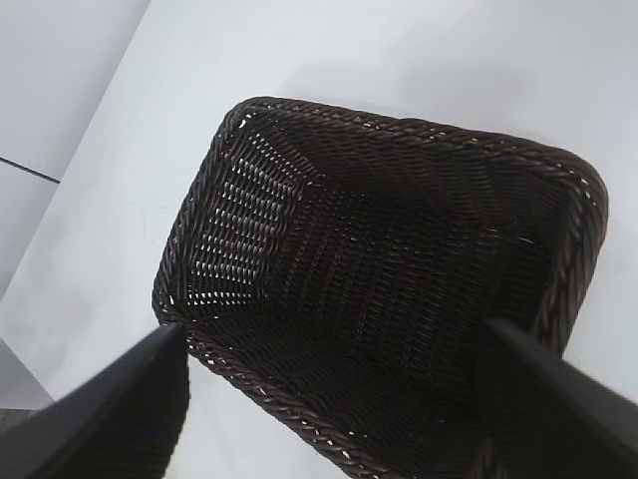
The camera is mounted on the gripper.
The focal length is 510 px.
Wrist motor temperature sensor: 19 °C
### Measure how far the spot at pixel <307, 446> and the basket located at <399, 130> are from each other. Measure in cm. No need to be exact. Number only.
24

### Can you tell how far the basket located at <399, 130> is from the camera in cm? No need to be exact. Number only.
31

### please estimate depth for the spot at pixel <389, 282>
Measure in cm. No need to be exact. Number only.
39

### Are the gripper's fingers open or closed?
The gripper is open.

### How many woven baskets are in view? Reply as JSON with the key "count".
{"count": 1}

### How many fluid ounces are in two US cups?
16 fluid ounces

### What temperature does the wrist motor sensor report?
19 °C

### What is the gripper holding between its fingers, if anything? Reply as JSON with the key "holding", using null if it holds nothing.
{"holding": null}

